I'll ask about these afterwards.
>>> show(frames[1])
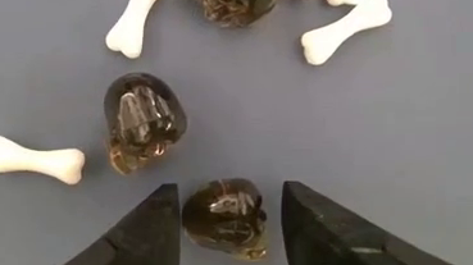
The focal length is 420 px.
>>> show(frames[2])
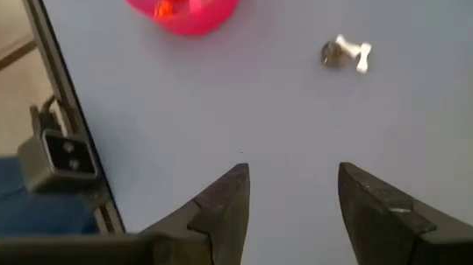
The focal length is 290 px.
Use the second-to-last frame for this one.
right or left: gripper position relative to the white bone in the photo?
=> right
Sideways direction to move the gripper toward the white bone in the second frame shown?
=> right
